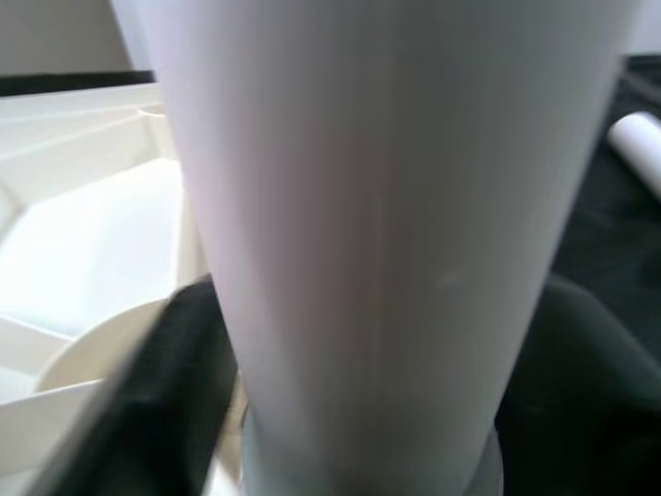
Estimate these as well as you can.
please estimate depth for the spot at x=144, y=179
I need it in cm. Roughly 31.5 cm from the viewpoint.
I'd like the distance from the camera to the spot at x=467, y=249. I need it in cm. Around 5.1 cm.
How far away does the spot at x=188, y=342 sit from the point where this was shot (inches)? Maybe 2.4 in.
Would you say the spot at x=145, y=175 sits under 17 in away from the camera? yes
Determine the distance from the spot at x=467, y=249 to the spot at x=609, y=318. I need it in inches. 1.3 in
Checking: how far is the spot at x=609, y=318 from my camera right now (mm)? 66 mm from the camera.
